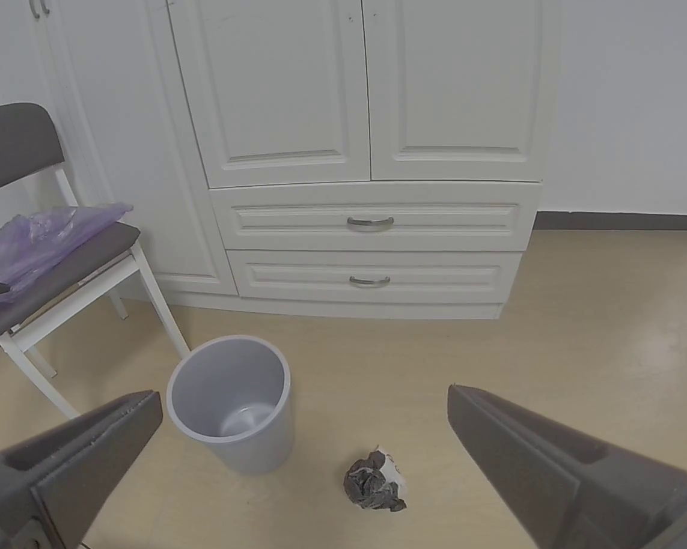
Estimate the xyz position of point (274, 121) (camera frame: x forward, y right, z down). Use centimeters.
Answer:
(60.4, -14.1, -32.6)

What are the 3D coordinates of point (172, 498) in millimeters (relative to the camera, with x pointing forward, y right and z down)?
(537, -349, 500)

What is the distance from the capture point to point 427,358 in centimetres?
84.2

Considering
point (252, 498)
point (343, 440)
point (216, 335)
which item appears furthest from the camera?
point (216, 335)

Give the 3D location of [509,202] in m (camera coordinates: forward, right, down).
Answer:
(0.675, 0.389, -0.158)

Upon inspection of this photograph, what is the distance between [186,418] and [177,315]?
22.52 inches

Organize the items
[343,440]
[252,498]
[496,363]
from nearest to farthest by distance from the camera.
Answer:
[252,498]
[343,440]
[496,363]

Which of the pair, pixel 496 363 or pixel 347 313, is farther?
pixel 347 313

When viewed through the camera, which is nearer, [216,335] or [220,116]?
[220,116]

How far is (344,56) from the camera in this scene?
51.5cm

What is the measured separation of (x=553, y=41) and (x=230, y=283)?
1011 millimetres

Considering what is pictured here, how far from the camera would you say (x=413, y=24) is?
470mm

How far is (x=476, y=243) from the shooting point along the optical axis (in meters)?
0.750

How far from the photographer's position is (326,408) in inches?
29.02

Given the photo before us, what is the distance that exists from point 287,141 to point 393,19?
0.331m

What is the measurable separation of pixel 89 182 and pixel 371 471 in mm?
1028

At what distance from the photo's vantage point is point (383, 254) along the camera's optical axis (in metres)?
0.796

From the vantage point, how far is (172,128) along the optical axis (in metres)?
0.613

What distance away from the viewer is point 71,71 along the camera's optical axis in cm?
50.6

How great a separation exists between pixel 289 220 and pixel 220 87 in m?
0.349

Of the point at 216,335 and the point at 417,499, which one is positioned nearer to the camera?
the point at 417,499

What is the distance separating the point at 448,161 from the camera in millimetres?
633

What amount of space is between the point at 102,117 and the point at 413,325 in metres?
1.052
